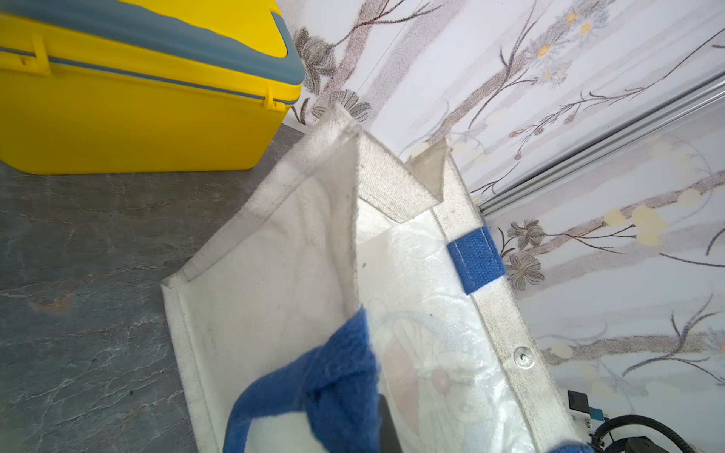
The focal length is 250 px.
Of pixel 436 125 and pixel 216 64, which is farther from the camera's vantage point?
pixel 436 125

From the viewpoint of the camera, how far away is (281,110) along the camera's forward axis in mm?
237

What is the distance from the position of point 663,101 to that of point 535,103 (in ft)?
0.971

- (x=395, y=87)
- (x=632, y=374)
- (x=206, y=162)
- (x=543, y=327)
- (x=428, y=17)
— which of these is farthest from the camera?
(x=543, y=327)

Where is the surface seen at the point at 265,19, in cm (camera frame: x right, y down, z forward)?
(-8.9, -16.7, 22.0)

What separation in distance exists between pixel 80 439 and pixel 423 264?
267 mm

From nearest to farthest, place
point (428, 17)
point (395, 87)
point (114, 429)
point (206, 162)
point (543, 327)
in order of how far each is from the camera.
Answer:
point (114, 429)
point (206, 162)
point (428, 17)
point (395, 87)
point (543, 327)

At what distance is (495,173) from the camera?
2.376 ft

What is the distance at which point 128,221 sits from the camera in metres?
0.220

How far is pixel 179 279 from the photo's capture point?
224 mm

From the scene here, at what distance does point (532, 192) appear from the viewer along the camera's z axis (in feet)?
2.446

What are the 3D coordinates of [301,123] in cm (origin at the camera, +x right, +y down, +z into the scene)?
(-9.6, -13.6, 36.7)

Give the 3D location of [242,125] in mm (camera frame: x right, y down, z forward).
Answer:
(-117, -87, 237)

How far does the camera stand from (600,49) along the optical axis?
442mm

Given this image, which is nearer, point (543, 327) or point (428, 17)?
point (428, 17)

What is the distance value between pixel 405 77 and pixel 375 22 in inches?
3.90

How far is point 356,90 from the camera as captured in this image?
43.8cm

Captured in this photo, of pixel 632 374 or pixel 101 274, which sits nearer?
pixel 101 274

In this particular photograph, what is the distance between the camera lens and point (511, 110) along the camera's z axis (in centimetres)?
53.5

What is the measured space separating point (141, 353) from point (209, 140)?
177 millimetres

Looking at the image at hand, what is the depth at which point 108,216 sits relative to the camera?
0.698 ft

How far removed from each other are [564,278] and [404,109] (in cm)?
59.5

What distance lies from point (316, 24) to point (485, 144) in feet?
1.490
